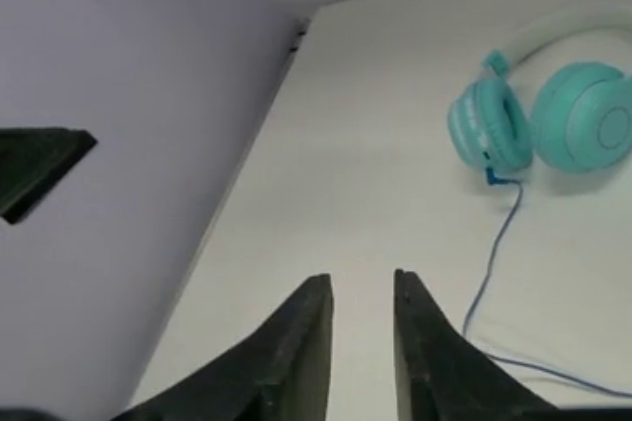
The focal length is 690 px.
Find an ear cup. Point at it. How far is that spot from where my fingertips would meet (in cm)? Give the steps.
Where the fingertips would meet: at (362, 287), depth ≈ 14.9 cm
Ear cup: at (585, 119), depth ≈ 50.2 cm
Forward = object depth − fingertip depth = 50.2 − 14.9 = 35.3 cm
Right of the fingertips ≈ 15.1 cm
Down from the fingertips ≈ -7.7 cm
Total distance = √(forward² + right² + down²) = √(35.3² + 15.1² + (-7.7)²) = 39.2 cm
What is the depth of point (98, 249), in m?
0.853
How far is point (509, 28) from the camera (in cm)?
71.7
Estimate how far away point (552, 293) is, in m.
0.529
